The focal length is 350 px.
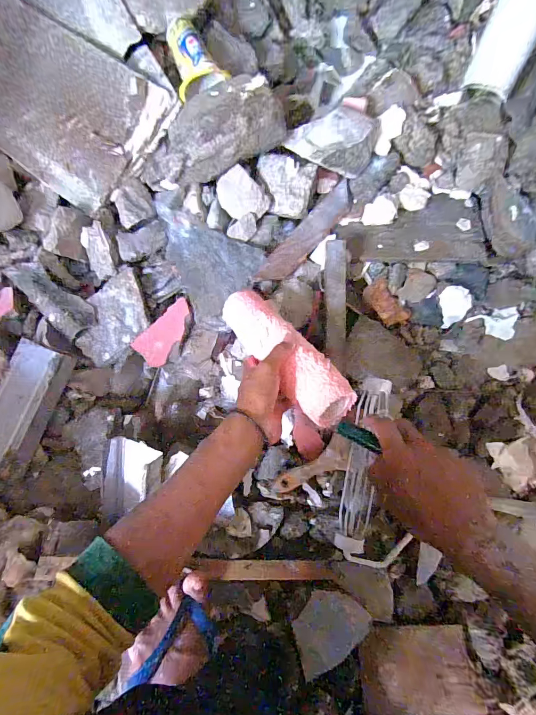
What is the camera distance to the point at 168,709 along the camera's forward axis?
13.41 inches

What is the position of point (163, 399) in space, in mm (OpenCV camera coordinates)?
(-167, 69, 541)

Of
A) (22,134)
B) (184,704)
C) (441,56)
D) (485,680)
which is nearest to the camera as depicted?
(184,704)

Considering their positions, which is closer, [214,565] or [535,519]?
[214,565]

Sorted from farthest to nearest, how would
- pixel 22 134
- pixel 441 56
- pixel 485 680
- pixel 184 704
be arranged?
pixel 441 56
pixel 22 134
pixel 485 680
pixel 184 704

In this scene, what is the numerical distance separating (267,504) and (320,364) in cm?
23.7

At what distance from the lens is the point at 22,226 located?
1.836ft

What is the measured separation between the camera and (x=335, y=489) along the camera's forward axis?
0.511 meters

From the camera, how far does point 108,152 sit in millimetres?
553

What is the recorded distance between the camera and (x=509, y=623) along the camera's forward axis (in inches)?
18.85

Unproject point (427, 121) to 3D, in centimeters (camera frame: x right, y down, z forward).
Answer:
(25.0, -37.2, 63.9)

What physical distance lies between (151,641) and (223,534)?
0.490ft

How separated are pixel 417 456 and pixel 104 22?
2.542ft

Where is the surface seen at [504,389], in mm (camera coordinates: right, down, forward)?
(366, 56, 580)

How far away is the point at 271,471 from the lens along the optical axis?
515mm

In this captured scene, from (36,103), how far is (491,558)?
3.128ft

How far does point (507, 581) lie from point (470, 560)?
2.00 inches

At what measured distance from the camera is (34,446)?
469 mm

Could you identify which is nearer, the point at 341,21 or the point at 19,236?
the point at 19,236

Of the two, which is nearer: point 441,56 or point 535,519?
point 535,519

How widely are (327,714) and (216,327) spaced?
1.844ft

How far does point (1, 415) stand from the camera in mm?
460

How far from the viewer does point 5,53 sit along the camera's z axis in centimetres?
55.3
